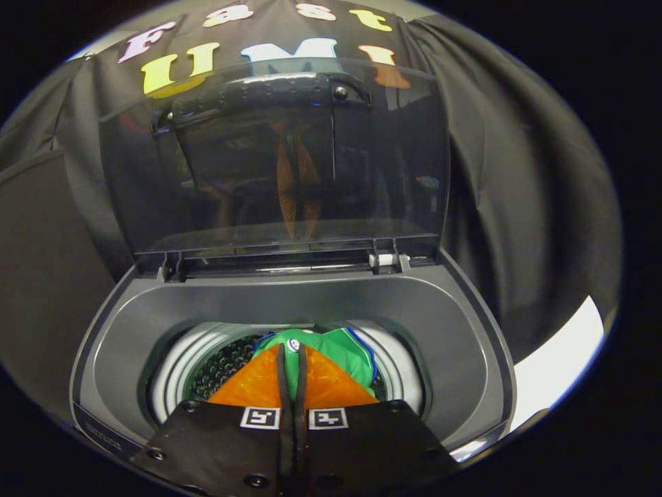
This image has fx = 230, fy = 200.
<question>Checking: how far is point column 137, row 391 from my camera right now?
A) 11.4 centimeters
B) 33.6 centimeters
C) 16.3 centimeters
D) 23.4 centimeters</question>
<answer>A) 11.4 centimeters</answer>
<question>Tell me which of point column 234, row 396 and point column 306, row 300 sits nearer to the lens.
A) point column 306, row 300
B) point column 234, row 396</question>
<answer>B) point column 234, row 396</answer>
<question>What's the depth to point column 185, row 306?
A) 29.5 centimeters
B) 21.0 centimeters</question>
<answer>B) 21.0 centimeters</answer>
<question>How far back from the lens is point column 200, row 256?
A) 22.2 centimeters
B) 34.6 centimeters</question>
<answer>A) 22.2 centimeters</answer>
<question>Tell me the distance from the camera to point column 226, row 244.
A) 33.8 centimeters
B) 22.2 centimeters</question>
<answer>B) 22.2 centimeters</answer>
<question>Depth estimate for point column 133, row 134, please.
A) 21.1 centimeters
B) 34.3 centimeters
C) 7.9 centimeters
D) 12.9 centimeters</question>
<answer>D) 12.9 centimeters</answer>
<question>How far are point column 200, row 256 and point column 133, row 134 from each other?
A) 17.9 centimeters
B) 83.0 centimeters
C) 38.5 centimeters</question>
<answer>A) 17.9 centimeters</answer>
